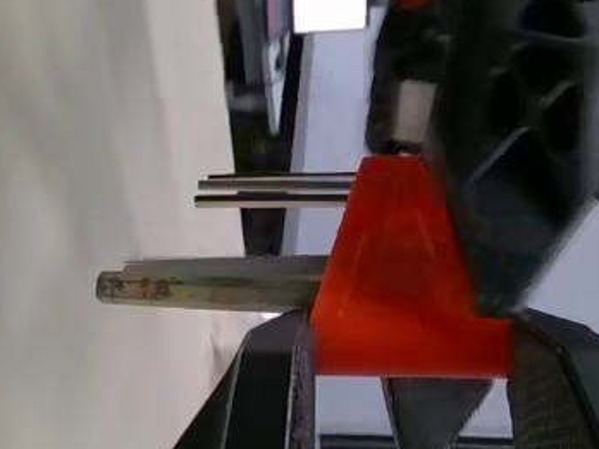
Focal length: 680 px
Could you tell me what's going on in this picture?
Dark gripper fingers are around a bright red-orange piece with metal rods sticking out of it, with a pale surface and blurry dark objects behind.

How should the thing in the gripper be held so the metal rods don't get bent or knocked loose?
Grip its body, not the rods.

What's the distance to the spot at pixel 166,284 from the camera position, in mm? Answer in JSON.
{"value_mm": 113}

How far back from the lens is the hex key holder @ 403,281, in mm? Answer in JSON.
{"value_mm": 95}

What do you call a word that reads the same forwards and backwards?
A palindrome

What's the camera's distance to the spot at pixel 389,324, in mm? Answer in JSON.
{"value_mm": 91}

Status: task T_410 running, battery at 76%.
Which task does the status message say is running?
T_410

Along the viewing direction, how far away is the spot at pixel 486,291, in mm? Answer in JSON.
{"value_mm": 92}

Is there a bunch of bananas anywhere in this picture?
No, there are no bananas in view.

